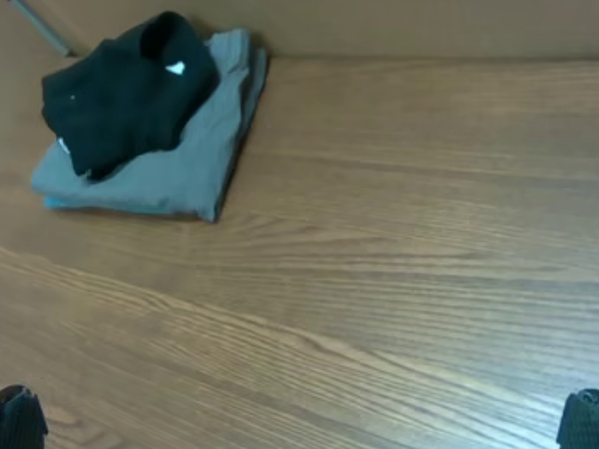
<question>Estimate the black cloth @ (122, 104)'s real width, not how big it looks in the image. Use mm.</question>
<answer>218mm.</answer>
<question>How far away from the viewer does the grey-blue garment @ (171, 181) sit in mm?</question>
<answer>677mm.</answer>
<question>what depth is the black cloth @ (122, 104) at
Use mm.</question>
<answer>694mm.</answer>
